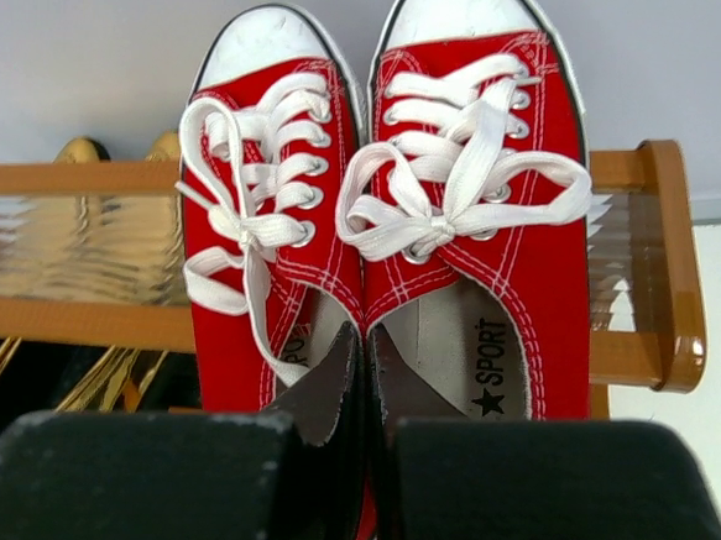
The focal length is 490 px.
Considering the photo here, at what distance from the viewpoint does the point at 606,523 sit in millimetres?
29

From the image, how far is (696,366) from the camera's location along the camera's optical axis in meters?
0.178

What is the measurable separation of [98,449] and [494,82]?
167 millimetres

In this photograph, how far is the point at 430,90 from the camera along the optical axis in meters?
0.169

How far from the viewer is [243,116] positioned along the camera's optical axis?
18.2 centimetres

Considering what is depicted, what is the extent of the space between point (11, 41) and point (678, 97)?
0.487 meters

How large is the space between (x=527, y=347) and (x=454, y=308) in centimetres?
3.0

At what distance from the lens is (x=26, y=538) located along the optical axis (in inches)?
1.16

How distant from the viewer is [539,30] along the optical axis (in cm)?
17.3

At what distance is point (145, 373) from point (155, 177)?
14.2 centimetres

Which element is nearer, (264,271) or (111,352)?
(264,271)

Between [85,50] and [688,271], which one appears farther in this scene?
[85,50]

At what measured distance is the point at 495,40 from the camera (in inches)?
6.84

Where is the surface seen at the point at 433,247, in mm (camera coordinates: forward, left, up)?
(145, -22, 7)

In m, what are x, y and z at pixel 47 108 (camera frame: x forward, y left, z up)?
(0.407, 0.261, 0.135)

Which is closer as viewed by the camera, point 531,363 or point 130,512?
point 130,512

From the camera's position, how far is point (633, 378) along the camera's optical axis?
0.636 feet

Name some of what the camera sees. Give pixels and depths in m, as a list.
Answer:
- shelf (85, 178): 0.295 m
